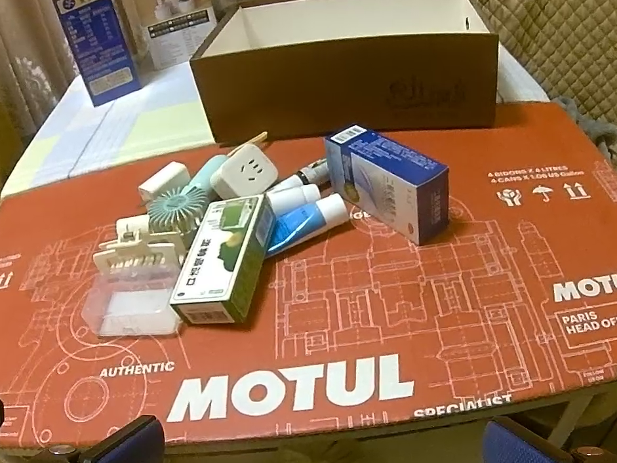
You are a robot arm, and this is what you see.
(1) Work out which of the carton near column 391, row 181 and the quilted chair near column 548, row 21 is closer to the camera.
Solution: the carton
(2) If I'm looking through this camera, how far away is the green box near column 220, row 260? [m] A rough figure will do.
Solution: 0.38 m
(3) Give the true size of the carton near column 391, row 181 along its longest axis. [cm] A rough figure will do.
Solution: 13 cm
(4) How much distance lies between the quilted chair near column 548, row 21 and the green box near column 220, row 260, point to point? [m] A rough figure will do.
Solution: 0.87 m
